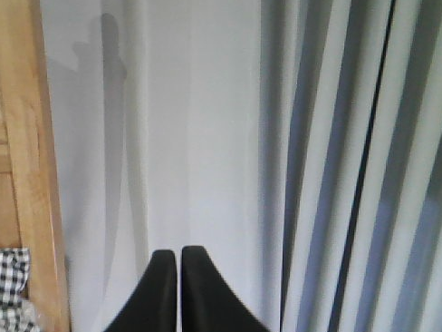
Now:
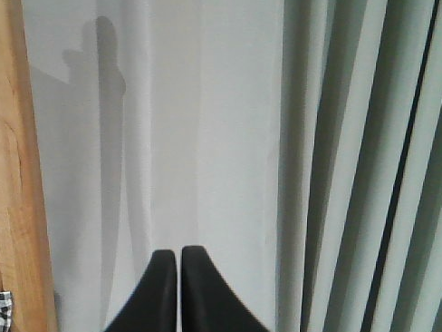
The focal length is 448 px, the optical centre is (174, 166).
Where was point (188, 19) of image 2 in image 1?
[180, 16]
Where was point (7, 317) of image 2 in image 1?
[25, 271]
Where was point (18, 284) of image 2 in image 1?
[35, 242]
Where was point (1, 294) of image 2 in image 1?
[20, 251]
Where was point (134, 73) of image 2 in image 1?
[134, 62]
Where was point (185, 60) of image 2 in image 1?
[177, 51]
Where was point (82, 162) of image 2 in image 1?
[89, 141]
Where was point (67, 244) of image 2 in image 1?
[75, 212]
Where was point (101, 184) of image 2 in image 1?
[105, 160]
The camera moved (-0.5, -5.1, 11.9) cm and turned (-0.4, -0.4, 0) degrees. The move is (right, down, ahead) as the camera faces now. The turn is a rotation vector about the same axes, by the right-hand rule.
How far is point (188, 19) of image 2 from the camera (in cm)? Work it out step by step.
Same point in image 1: (180, 16)
Lens distortion: small
Corrected for the turn = (180, 16) rotated by (0.4, 0.4, 0) degrees = (183, 12)
Parallax in y = 12 - 19 = -7 px, too small to triangulate
Depth ≈ 69.9 cm
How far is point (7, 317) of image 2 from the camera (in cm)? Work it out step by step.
Same point in image 1: (25, 271)
Lens distortion: small
Corrected for the turn = (25, 271) rotated by (0.4, 0.4, 0) degrees = (29, 267)
Parallax in y = 267 - 317 = -50 px
Pixels from centre = 267 - 166 = 101 px
Depth = (focal length * move down - pixels from centre * move ahead) / parallax = (448 * (-5.1) - 101 * 11.9) / (-50) = (-2284.8 - 1201.9) / (-50) = -3486.7 / (-50) = 69.7 cm
